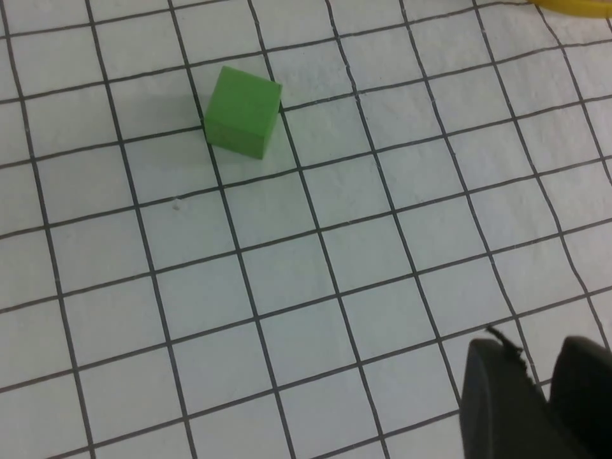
Q1. between the green cube at x=242, y=111 and the surface at x=599, y=148 which is further from camera
A1. surface at x=599, y=148

Q2. camera to the surface at x=287, y=219 distance pls
(Unit: centimeters) Number only.
A2. 34.2

Q3. How far back from the lens is the surface at x=319, y=225 in centimeters? Number only.
A3. 34.3

Q4. Tell me how far into the scene the surface at x=108, y=43 sits, measured from the camera. (Unit: centimeters) Number only.
A4. 35.8

Q5. camera to the surface at x=387, y=138 distance pls
(Unit: centimeters) Number only.
A5. 36.6

Q6. what is distance of the surface at x=375, y=396 to the camera
(Unit: centimeters) Number only.
A6. 31.9

Q7. what is distance of the surface at x=63, y=148 to the camera
(Unit: centimeters) Number only.
A7. 33.6

